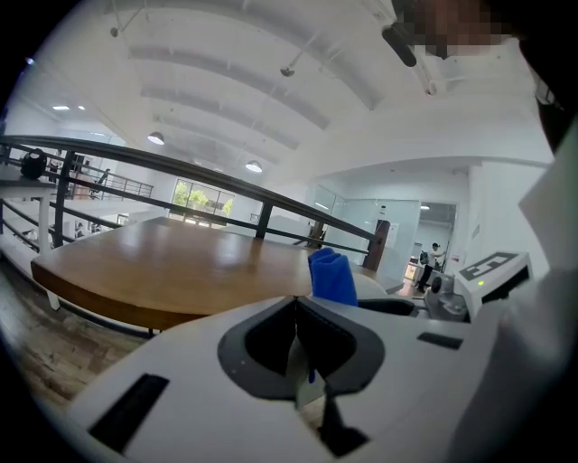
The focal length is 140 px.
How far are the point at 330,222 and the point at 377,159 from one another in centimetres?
166.1

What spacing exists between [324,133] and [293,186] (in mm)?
1888

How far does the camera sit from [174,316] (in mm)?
100

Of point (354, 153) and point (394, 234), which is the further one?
point (394, 234)

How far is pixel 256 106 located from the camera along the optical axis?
2789 mm

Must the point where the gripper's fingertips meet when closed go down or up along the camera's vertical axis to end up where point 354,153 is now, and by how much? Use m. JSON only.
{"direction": "up", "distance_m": 1.532}

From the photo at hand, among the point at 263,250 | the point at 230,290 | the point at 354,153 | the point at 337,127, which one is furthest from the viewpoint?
the point at 337,127

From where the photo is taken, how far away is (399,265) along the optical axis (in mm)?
2807

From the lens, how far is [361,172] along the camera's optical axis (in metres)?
2.289

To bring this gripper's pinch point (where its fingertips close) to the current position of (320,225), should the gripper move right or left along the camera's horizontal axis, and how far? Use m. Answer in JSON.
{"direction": "right", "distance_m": 0.606}

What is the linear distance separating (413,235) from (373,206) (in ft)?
4.758

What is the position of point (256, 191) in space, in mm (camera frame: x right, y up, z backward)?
(-201, 231, -761)

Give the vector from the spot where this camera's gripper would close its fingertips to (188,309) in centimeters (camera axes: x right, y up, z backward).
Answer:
(-11.7, -3.0, -0.2)

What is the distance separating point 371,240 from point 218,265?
1712 mm

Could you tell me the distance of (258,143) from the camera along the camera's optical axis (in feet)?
14.040

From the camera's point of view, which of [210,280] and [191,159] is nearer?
[210,280]

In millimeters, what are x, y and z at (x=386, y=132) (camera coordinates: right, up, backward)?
(1582, 1640, -1701)

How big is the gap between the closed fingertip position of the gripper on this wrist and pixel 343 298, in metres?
0.053

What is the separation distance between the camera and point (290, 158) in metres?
4.564

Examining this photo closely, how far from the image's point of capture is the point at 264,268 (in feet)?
1.079

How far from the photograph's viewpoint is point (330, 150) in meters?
2.846

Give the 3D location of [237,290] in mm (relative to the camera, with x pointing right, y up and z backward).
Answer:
(-83, -90, -189)

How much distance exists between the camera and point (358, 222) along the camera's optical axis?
4.076 metres

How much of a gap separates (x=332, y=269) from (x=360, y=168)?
8.633ft

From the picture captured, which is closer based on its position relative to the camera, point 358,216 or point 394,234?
point 394,234

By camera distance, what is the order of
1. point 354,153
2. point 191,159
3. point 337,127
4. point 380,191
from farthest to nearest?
point 191,159, point 380,191, point 337,127, point 354,153

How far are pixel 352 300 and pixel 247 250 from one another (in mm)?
378
